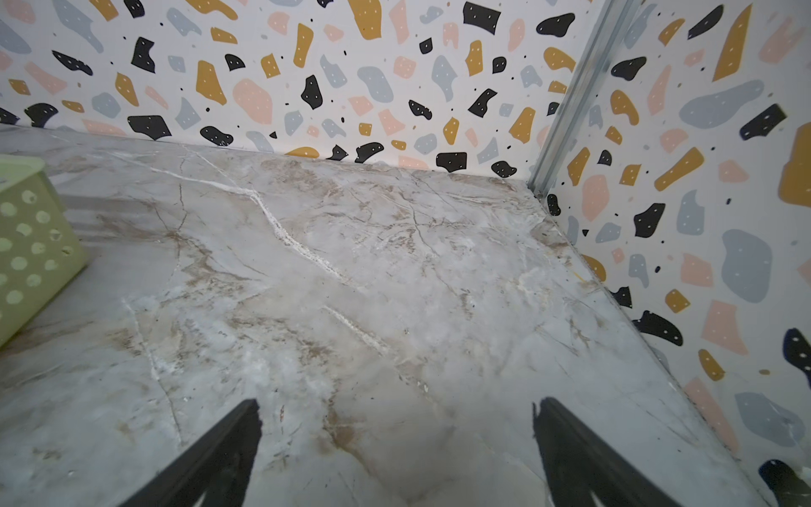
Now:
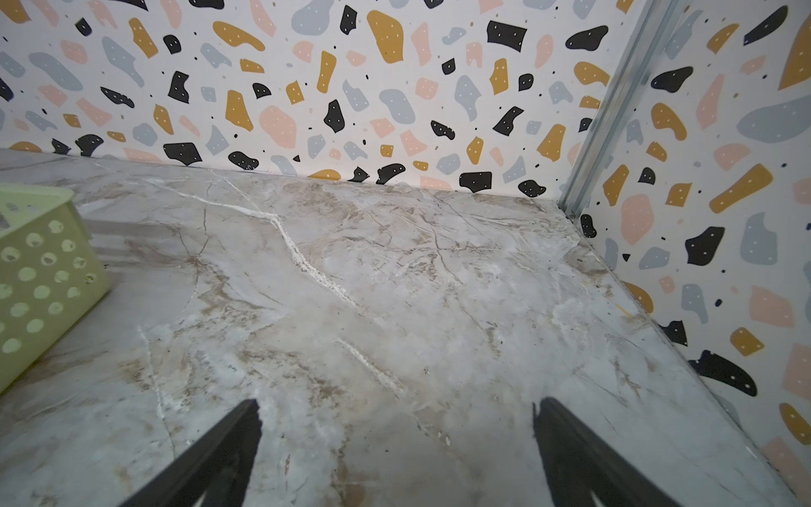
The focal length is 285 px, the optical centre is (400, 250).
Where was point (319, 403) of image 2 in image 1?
[309, 361]
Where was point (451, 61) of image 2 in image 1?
[429, 40]
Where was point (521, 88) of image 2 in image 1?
[495, 70]
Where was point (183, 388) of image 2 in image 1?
[176, 353]
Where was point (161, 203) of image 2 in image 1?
[132, 177]
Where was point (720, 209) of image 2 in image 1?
[662, 188]
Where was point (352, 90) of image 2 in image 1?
[330, 66]
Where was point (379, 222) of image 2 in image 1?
[360, 199]
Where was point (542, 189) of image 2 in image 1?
[513, 170]
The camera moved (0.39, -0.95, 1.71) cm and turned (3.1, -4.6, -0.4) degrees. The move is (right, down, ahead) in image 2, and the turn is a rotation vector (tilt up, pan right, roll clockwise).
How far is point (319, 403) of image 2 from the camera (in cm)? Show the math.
In image 1: (309, 361)
Lens distortion: small, but non-square pixels can throw off triangulation
Depth by eye ~ 19.4 cm
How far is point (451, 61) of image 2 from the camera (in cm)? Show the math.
In image 1: (429, 40)
Lens distortion: small, but non-square pixels can throw off triangulation
Depth by eye ~ 39.6 cm
